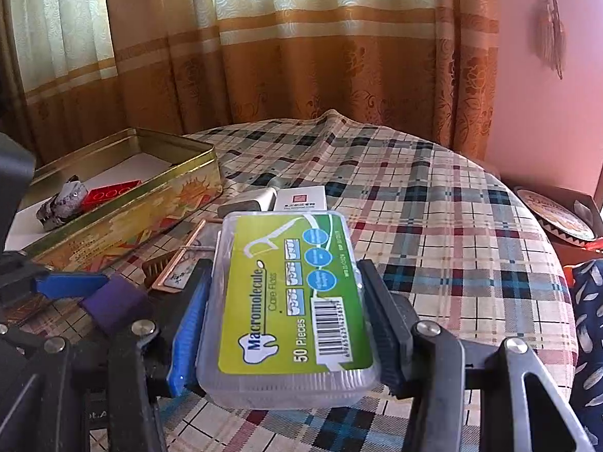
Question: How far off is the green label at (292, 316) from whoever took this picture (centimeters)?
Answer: about 8.7 centimeters

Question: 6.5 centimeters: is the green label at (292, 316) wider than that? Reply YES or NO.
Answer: NO

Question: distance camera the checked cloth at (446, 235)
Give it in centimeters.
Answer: about 21.2 centimeters

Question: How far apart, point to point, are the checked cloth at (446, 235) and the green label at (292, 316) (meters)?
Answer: about 0.173 meters

